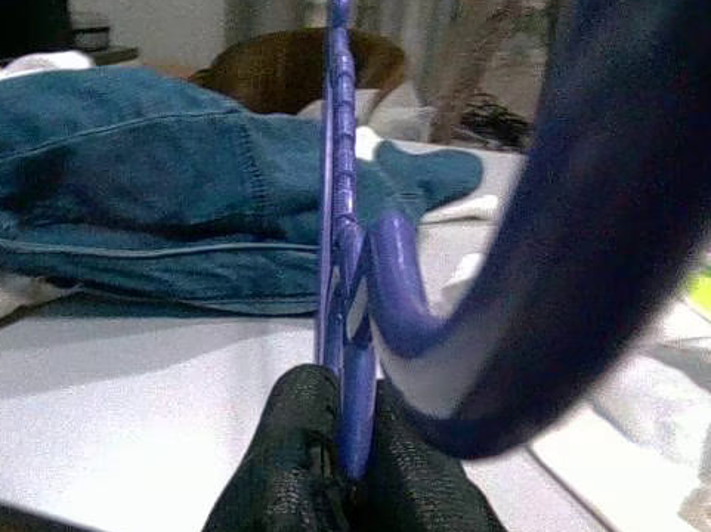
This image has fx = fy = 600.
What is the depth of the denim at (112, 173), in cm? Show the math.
Real span ≈ 12.7 cm
Opposite edges: (97, 287), (128, 67)
Span in the image = √((128 − 97)² + (287 − 67)²) = 222 px
Depth = focal length × real span / span in the image = 600 × 12.7 / 222 = 34.3 cm
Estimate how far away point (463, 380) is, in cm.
6.0
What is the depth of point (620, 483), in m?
0.248
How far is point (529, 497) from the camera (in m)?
0.245
